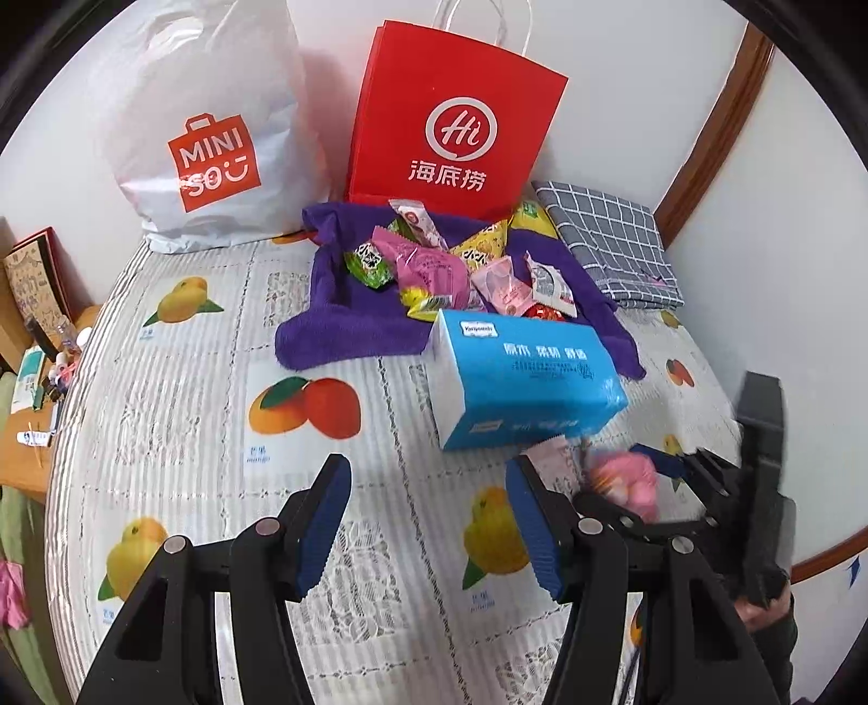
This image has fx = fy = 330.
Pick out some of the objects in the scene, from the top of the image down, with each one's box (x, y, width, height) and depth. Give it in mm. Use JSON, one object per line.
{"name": "red paper bag", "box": [346, 21, 221, 200], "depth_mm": 294}
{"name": "gray checkered cloth", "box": [532, 181, 152, 128], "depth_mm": 502}
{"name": "white snack package", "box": [389, 198, 60, 53], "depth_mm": 270}
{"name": "yellow snack bag", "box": [509, 201, 49, 38], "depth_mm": 449}
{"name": "purple towel", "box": [275, 202, 371, 177], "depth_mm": 242}
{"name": "green snack bag", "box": [387, 218, 31, 25], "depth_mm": 295}
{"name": "yellow snack bag", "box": [449, 219, 59, 54], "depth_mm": 354}
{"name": "green snack bag", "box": [344, 240, 49, 49], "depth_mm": 306}
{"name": "white snack package", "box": [525, 252, 52, 66], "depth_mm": 337}
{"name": "yellow snack bag", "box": [400, 286, 52, 37], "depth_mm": 256}
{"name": "blue tissue pack", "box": [423, 310, 205, 140], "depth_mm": 213}
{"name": "white snack package", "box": [523, 434, 59, 64], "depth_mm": 227}

